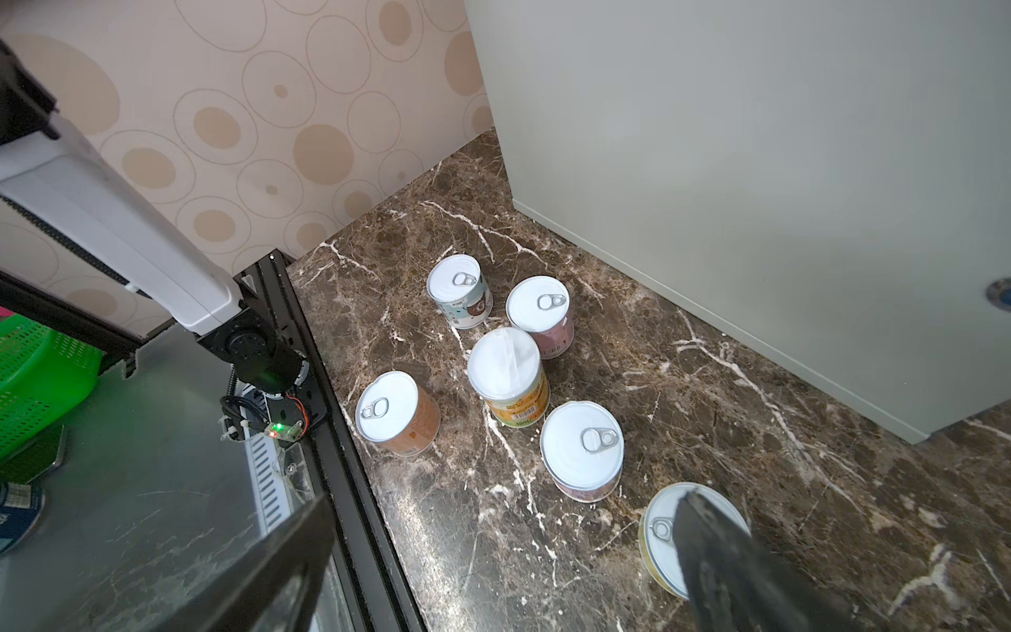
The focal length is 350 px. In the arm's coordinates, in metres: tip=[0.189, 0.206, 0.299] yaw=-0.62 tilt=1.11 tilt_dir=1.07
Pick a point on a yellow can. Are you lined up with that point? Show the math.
Yellow can: pixel (659, 542)
Where the gripper would land if lowered straight down: (577, 563)
Offset right in the image ≈ 0.067 m
Offset up in the image ≈ 0.010 m
Image right, in the arm's axes = (cos(yaw), sin(yaw)) = (cos(-0.62), sin(-0.62)) = (0.814, -0.581)
Image up, in the arm's axes = (-sin(yaw), cos(yaw)) = (0.581, 0.814)
Move = offset right × image right + offset up × image up = 0.067 × (0.814, -0.581) + 0.010 × (0.581, 0.814) = (0.060, -0.031) m
Goal = tip + move = (0.189, 0.206) + (0.060, -0.031) = (0.249, 0.175) m
Length of the move = √(0.060² + (-0.031)²) = 0.068 m
Lined up (within 0.02 m)? 0.068 ≥ 0.02, so no
